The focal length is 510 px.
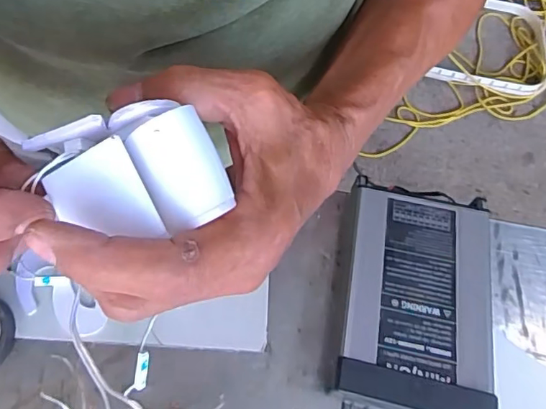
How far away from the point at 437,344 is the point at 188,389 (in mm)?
192

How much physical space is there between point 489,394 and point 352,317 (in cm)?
10.5

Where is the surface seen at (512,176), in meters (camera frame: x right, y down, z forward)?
(0.617, -0.085, 1.385)

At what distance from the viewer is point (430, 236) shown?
1.451 ft

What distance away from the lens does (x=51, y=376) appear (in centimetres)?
42.1

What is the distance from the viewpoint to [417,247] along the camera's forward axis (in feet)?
1.437

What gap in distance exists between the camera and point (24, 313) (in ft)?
1.407

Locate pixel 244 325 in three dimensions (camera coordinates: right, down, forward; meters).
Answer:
(-0.025, 0.095, 0.444)

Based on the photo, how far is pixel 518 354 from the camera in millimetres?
464

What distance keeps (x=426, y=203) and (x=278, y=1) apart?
0.803 feet

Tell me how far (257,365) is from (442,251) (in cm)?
17.4

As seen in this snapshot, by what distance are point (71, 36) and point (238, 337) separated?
0.281m

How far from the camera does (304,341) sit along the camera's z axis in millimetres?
450

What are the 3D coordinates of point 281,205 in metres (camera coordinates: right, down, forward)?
(0.003, -0.001, 0.203)

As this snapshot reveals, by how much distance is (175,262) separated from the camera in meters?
0.169

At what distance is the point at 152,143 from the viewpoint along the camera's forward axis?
0.177 meters

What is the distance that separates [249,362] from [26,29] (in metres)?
0.306

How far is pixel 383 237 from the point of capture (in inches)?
17.20
